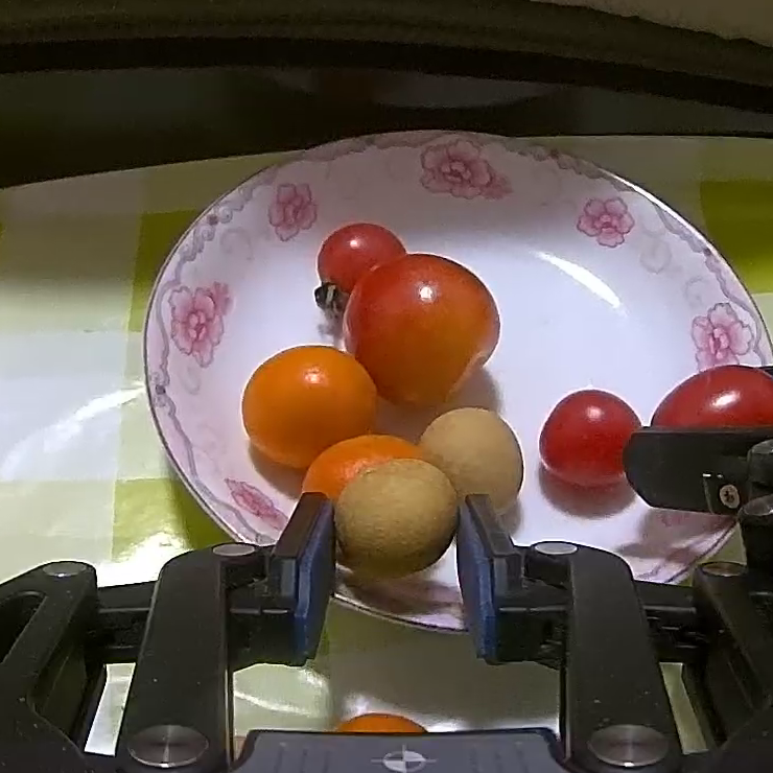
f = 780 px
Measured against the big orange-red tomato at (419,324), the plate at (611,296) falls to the right in the image.
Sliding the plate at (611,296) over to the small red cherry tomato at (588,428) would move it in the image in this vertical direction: down.
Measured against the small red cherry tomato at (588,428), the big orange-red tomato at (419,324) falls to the left in the image.
